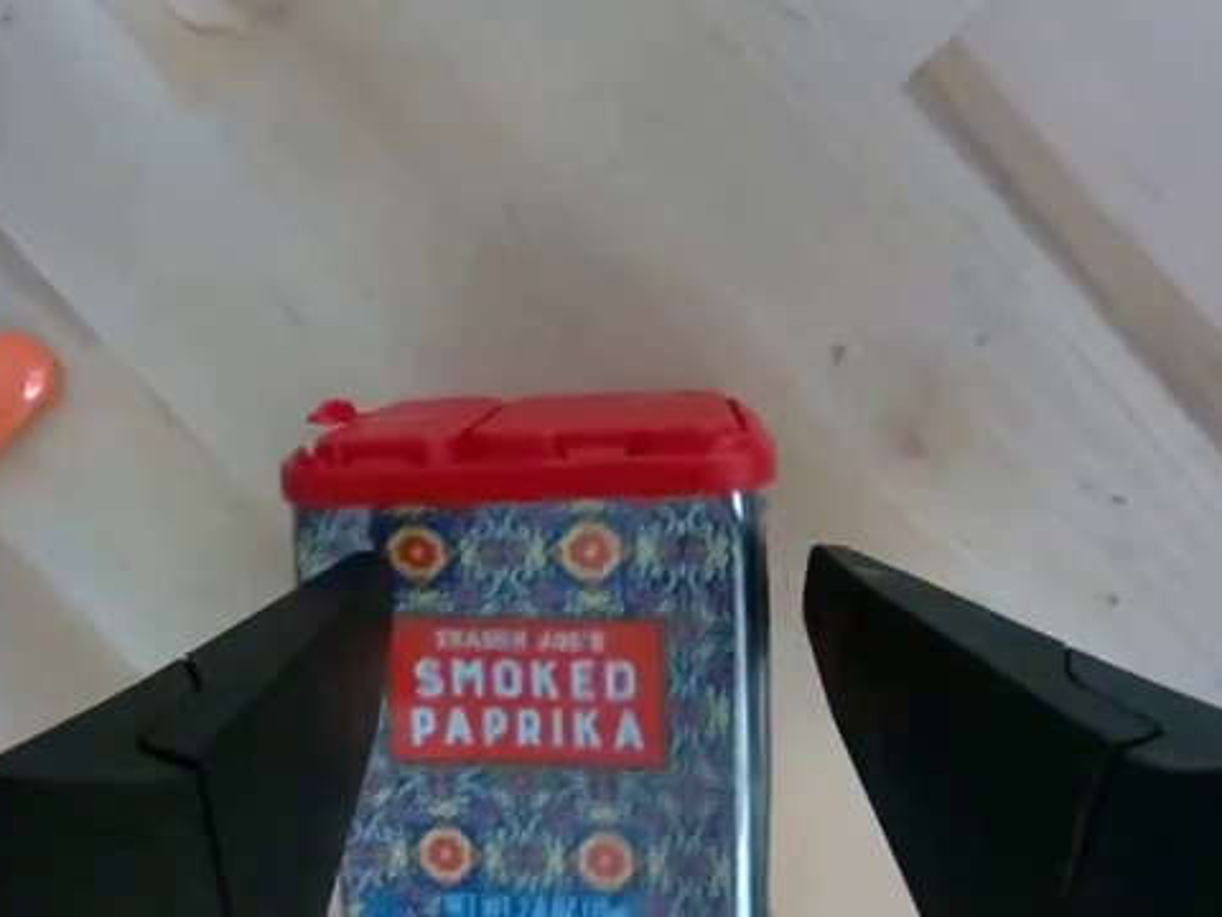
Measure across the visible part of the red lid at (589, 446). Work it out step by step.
Actual span ≈ 6.1 cm
Edges: (293, 455), (768, 441)
Span in pixels = √((768 − 293)² + (455 − 441)²) = 475 px
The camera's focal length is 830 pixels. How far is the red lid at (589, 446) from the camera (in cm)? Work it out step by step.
Distance = focal length × actual span ÷ span in pixels = 830 × 6.1 ÷ 475 = 10.7 cm
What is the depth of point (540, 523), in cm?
10.5
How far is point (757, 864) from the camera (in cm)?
11.1
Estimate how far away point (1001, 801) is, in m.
0.069
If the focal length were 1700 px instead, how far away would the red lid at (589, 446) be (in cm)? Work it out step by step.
Distance = focal length × actual span ÷ span in pixels = 1700 × 6.1 ÷ 475 = 21.8 cm
